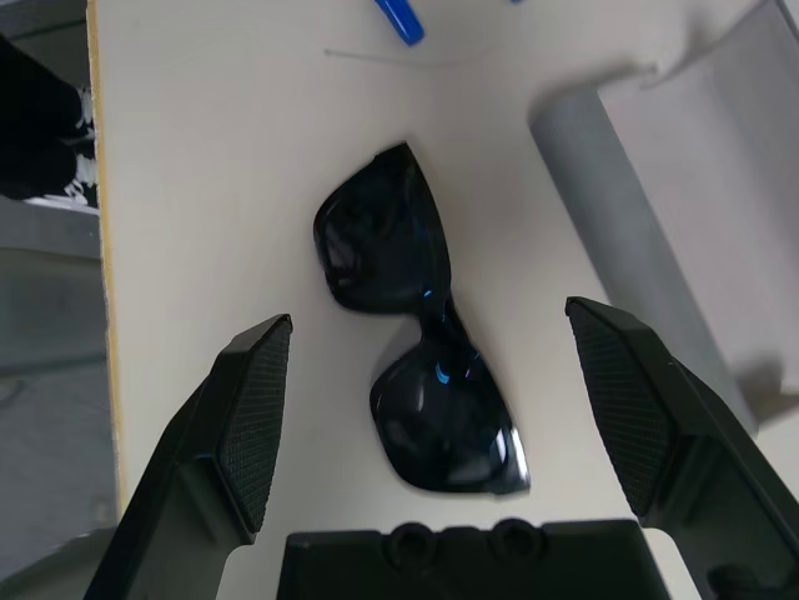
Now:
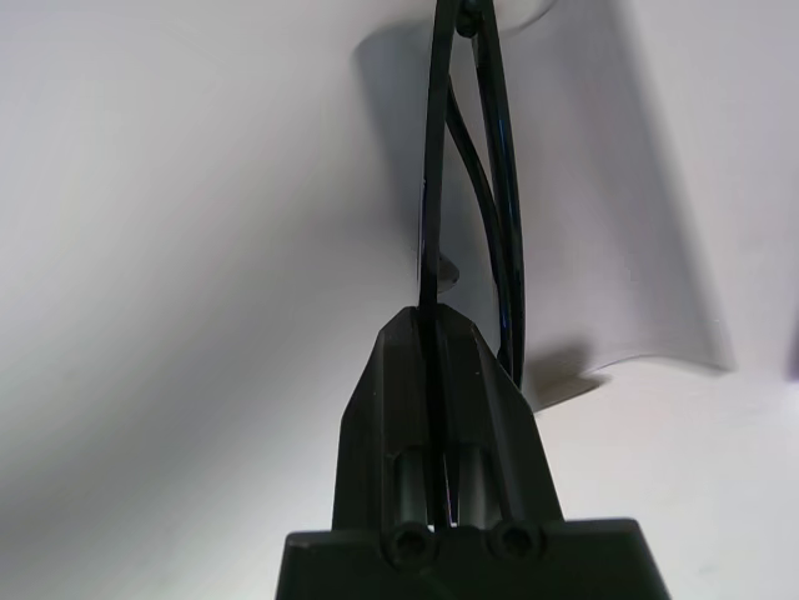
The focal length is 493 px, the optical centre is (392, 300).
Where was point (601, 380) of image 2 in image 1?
out of view
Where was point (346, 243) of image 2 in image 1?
[541, 296]
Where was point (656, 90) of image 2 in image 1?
out of view
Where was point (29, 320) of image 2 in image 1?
hidden
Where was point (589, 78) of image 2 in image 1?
[741, 113]
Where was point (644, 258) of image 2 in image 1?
out of view
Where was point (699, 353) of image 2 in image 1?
out of view
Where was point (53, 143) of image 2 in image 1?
[275, 238]
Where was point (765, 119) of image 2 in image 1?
out of view
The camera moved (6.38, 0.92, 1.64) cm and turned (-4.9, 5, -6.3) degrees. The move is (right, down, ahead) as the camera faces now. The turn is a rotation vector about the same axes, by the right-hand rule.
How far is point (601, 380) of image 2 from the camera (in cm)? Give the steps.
Same point in image 1: out of view, so can't triangulate
Depth: about 20.8 cm
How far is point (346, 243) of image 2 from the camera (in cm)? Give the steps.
Same point in image 1: (541, 296)
Lens distortion: small
With the camera's turn undone = (541, 296) rotated by (4.9, -5, 6.3) degrees = (497, 268)
Shift in x = 497 - 346 = 151 px
Pixels from centre = 497 - 392 = 105 px
Depth = (focal length * move right - pixels from centre * move ahead) / shift = (493 * 6.38 - 105 * 1.64) / 151 = (3145.34 - 172.2) / 151 = 2973.14 / 151 = 19.7 cm
